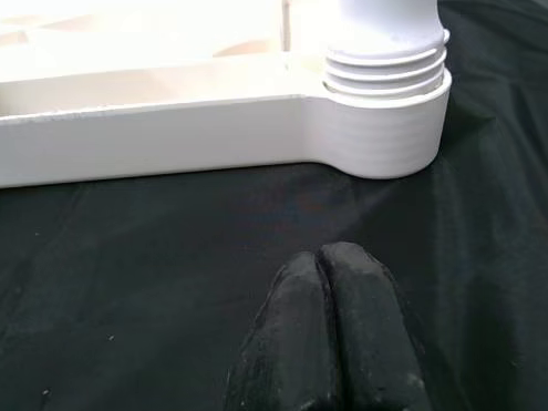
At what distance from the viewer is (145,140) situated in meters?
0.206

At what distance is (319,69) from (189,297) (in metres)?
0.126

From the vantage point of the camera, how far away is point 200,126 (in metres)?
0.201

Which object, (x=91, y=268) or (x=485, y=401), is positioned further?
(x=91, y=268)

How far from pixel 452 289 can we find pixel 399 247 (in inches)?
1.03

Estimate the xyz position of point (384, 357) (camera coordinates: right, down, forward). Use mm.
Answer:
(15, 20, 59)

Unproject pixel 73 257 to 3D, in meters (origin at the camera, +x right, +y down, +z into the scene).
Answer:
(-0.084, 0.022, 0.189)

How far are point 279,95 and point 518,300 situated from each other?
0.120 m

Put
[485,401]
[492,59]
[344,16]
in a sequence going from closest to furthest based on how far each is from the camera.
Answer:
[485,401]
[344,16]
[492,59]

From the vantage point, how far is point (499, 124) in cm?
22.3

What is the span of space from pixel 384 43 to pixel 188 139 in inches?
3.70

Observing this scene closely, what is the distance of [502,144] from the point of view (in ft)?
0.688

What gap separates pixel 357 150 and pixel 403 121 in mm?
24

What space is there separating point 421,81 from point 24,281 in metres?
0.176

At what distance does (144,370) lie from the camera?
142 millimetres

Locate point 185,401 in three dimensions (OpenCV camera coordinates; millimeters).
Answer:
(-27, 59, 133)

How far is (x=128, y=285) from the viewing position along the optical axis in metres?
0.172

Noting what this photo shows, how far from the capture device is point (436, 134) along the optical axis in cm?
19.1

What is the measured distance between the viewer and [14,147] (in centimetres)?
21.1

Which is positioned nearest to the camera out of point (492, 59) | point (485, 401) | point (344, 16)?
point (485, 401)

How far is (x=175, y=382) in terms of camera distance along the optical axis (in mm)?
138

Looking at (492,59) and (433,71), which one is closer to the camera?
(433,71)
